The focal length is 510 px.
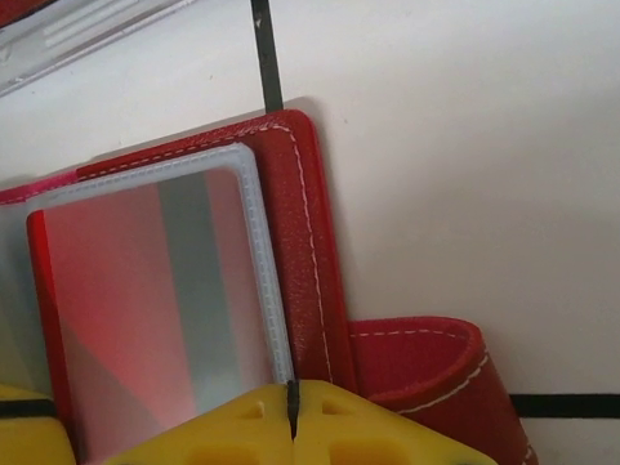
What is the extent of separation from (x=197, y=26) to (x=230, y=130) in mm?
26

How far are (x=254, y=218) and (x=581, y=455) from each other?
6.7 cm

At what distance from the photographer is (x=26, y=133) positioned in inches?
4.98

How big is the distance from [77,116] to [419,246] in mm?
86

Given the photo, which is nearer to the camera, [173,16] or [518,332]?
[518,332]

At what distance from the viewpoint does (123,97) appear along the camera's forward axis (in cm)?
11.5

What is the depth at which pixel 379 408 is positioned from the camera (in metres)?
0.081

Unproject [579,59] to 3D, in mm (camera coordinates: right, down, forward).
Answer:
(43, -27, 82)

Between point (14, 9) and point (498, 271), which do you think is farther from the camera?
point (14, 9)

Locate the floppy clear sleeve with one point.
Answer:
[273,285]

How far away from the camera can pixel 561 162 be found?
83 millimetres

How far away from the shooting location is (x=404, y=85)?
0.301 ft

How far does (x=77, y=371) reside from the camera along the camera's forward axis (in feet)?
0.362

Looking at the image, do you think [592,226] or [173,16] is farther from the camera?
[173,16]

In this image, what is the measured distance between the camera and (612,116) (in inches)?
3.17

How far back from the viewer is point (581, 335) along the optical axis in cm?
8.3

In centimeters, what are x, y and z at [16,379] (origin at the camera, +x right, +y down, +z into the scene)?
(-7.3, 3.6, 12.2)

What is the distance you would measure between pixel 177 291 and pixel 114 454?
1.58 inches
